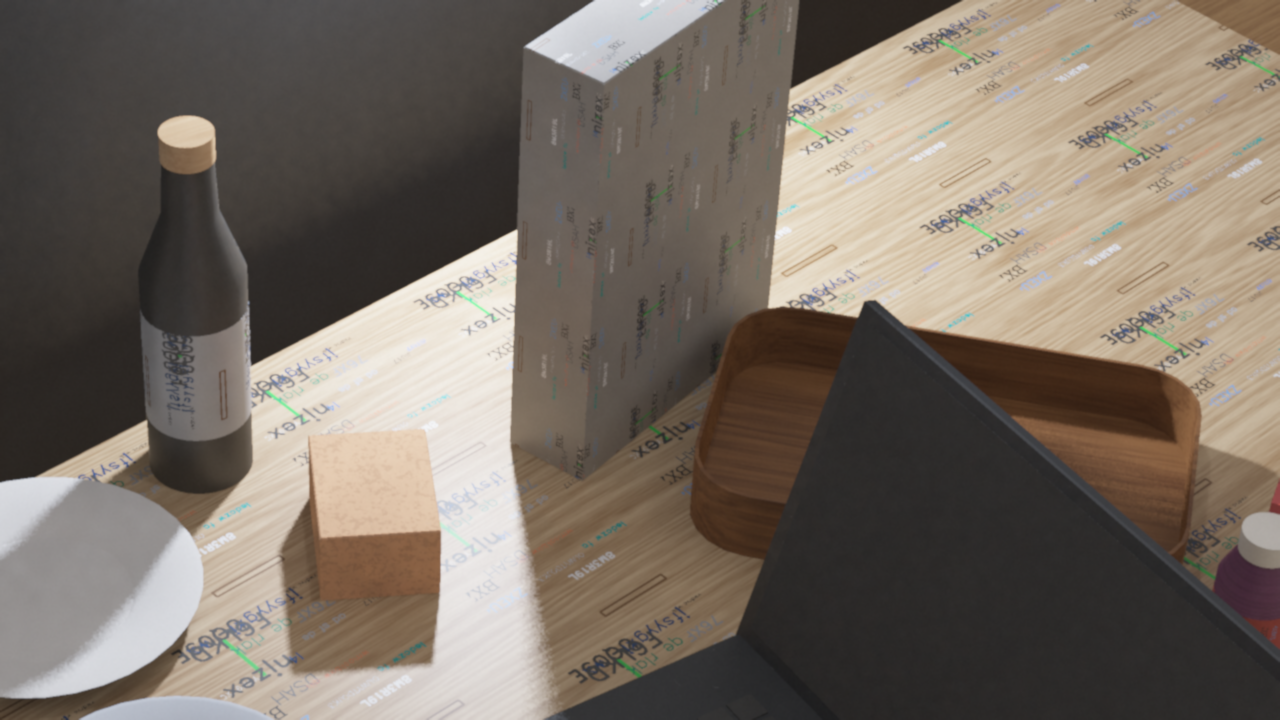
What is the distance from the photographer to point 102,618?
1691mm

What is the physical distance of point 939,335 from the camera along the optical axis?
1865 millimetres

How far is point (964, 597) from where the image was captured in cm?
155.8

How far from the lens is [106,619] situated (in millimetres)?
1690

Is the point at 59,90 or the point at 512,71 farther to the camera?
the point at 512,71

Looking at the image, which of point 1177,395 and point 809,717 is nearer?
point 809,717

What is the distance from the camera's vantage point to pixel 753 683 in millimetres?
1667

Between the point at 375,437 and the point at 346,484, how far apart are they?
0.044m

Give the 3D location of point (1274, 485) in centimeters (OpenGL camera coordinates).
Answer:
(37.6, -7.4, -183.8)

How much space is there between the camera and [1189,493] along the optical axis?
176.4 centimetres

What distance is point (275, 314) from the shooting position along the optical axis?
197.6cm

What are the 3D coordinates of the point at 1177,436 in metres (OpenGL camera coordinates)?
(0.322, -0.046, -1.856)

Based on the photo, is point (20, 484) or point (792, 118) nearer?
point (20, 484)

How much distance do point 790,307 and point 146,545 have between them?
0.417 meters

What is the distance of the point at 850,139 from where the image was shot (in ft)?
6.886

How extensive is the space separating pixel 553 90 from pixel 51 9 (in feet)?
0.942

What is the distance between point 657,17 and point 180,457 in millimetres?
371

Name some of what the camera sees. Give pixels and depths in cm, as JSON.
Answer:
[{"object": "bottle", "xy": [195, 324], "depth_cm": 170.4}]
